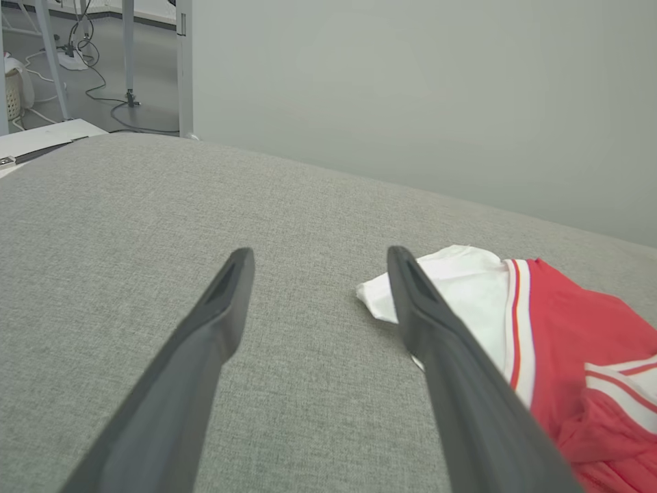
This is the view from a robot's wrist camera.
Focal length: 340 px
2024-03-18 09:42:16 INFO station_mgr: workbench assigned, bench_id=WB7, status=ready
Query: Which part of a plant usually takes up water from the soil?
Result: The roots
Query: What's the camera's distance to the pale grey wall at (451, 103) in inches?
Result: 20.7
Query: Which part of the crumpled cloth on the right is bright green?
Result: None; it's red and white.
Query: Straight-line distance, the spot at (401, 391) to the pale grey wall at (451, 103) in inches?
Result: 18.9
Query: Which is more close to camera, the spot at (276, 110) or the spot at (401, 391)?
Result: spot at (401, 391)
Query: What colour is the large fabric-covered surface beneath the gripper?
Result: Grey
Query: The spot at (455, 25) nearer to the lens than the spot at (480, 220)? Yes or no?
Result: no
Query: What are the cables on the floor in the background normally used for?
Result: They carry electrical power or data to devices.
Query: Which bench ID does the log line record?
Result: WB7
